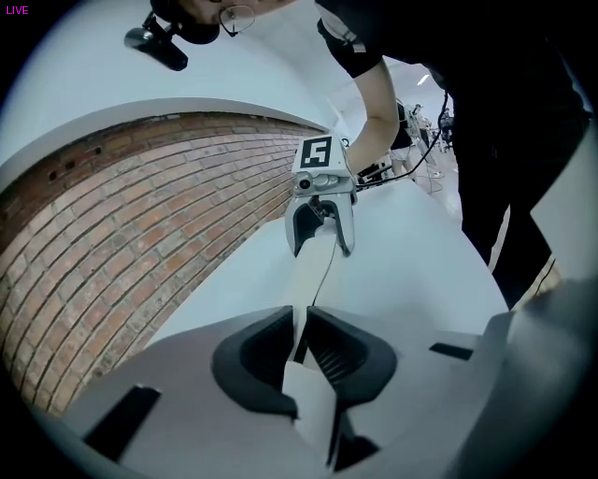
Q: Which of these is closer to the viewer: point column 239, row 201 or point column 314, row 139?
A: Point column 314, row 139
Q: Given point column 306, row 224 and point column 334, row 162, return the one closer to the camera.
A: Point column 334, row 162
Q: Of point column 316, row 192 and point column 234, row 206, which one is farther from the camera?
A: Point column 234, row 206
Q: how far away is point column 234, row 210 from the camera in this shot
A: 67.4 centimetres
